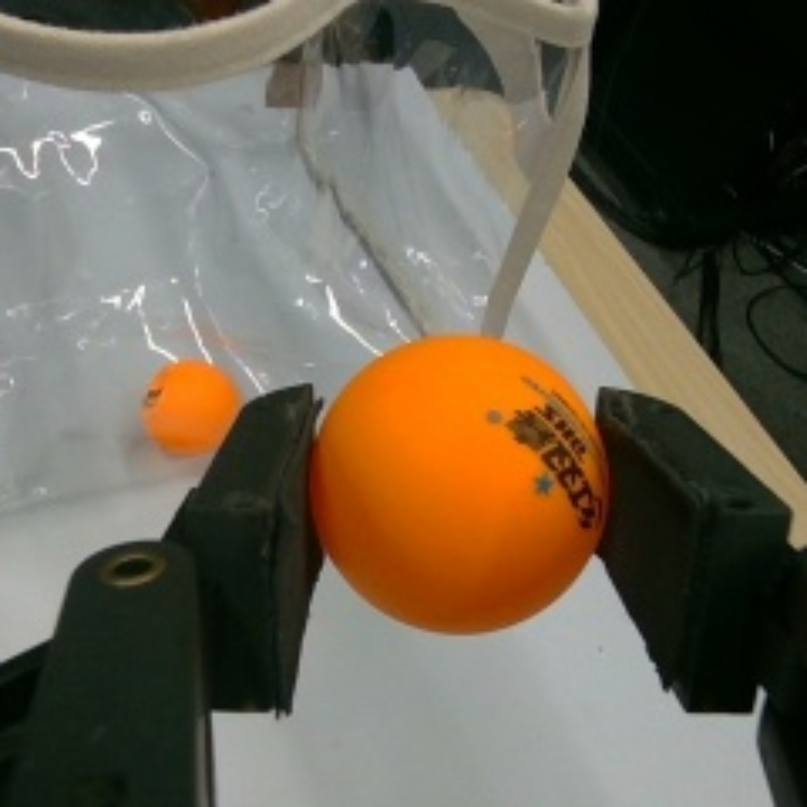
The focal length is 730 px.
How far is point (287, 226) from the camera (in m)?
0.407
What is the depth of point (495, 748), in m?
0.281
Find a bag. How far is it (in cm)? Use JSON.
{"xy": [240, 193], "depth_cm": 40.9}
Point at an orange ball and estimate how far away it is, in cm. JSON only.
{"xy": [458, 479], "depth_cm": 8.4}
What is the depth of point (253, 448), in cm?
8.7
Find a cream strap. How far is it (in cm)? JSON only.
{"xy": [85, 58], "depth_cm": 12.5}
